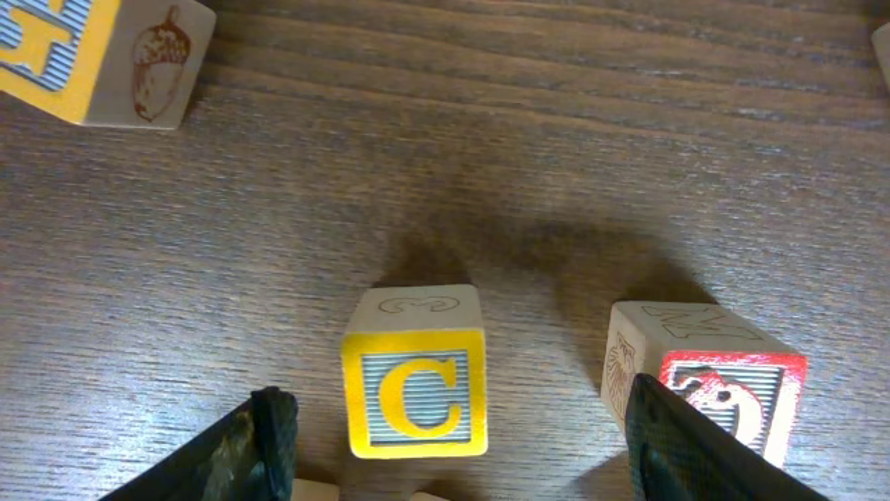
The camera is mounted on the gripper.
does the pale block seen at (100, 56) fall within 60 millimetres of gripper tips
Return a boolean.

False

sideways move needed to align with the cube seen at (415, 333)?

That's 5 millimetres to the left.

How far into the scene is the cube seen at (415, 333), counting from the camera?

91 millimetres from the camera.

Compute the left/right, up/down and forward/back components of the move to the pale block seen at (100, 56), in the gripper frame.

The gripper should go 60 millimetres to the left, 68 millimetres up and 15 millimetres forward.

